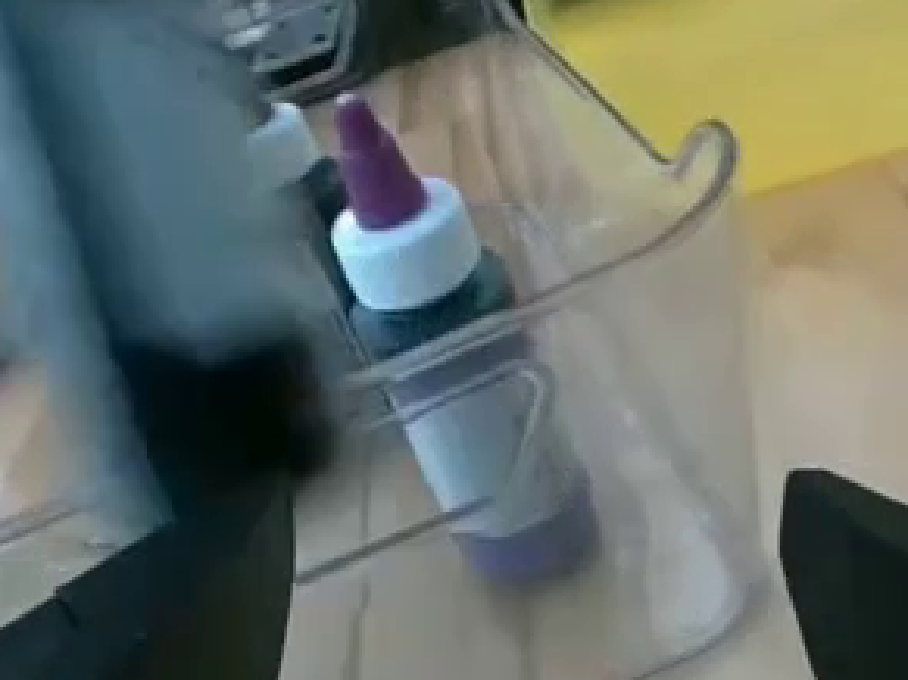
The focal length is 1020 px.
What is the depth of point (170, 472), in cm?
10.9
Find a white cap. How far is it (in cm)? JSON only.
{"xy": [407, 260], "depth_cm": 19.5}
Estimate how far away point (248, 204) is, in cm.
11.3
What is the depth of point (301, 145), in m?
0.26
